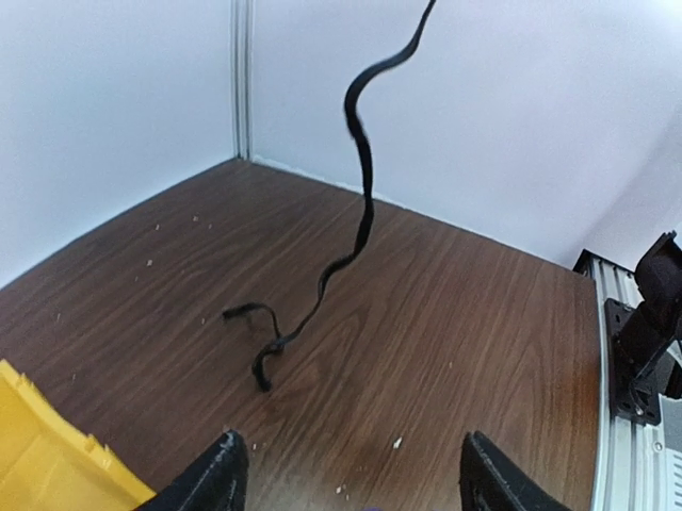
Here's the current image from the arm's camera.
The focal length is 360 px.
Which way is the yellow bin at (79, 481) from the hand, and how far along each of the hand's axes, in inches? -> Move 8.4 inches left, 5.7 inches down and 1.5 inches forward.
